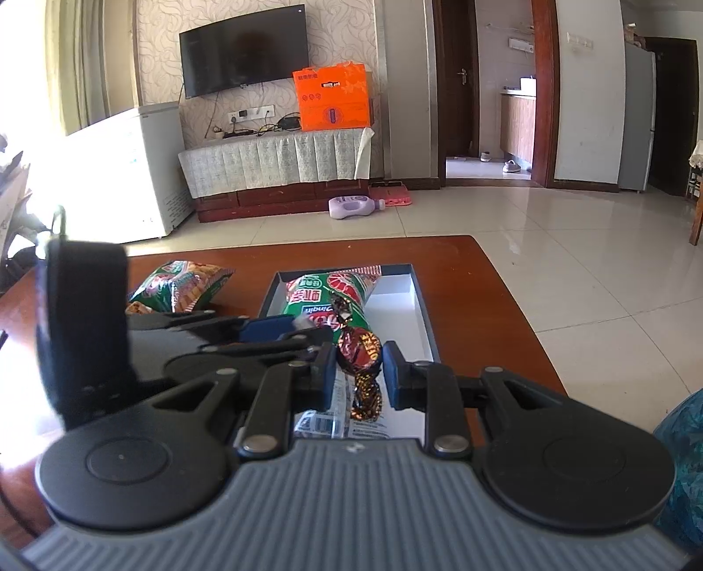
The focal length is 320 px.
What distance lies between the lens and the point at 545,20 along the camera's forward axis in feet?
5.43

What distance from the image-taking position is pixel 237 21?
1.64 meters

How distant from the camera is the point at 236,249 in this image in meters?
0.57

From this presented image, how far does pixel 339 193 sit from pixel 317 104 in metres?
0.57

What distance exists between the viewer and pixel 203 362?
133 millimetres

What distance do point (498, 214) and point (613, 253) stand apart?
0.77 m

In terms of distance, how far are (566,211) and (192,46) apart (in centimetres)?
288.2

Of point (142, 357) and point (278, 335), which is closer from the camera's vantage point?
point (142, 357)

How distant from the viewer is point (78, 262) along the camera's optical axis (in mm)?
75

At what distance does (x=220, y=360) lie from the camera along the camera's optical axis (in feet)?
0.46

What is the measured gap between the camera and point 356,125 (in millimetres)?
1763

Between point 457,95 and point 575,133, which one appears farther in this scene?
point 457,95

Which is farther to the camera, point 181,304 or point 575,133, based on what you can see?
point 575,133

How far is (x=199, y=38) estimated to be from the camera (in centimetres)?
166.7

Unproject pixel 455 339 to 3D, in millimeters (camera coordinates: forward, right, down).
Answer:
(337, 107, 79)

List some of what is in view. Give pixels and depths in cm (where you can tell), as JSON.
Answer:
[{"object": "tray", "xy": [420, 303], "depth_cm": 33.3}, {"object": "white-labelled packet", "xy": [335, 421]}, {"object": "brown foil-wrapped candy", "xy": [358, 352], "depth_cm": 12.9}]

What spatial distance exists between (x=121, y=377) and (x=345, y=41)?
7.726ft

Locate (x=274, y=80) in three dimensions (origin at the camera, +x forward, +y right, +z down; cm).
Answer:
(195.8, -58.2, -131.6)
